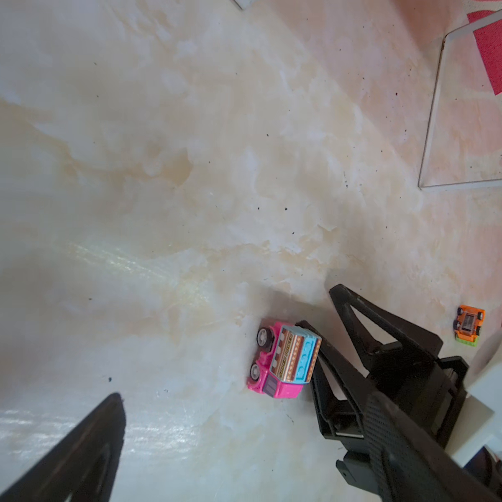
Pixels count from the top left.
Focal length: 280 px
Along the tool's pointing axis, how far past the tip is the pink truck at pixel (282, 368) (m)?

0.066

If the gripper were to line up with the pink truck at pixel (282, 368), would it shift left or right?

right

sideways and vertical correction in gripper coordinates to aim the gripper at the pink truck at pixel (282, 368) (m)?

right by 0.022, down by 0.060

